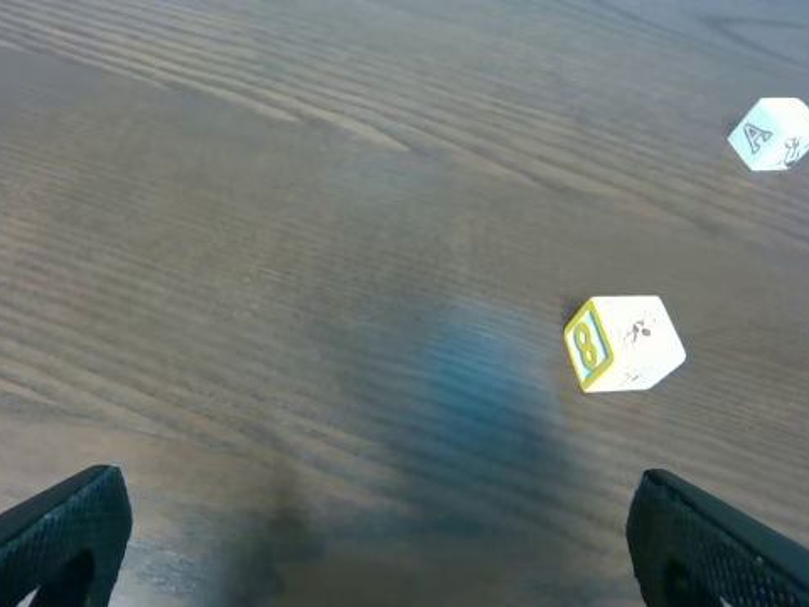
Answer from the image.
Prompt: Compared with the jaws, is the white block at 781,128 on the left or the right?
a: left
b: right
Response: b

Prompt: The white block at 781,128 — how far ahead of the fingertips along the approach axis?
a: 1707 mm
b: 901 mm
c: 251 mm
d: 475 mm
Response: c

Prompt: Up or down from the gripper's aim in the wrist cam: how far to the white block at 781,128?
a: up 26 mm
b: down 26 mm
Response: a

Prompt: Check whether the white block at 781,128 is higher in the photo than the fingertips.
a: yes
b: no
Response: a

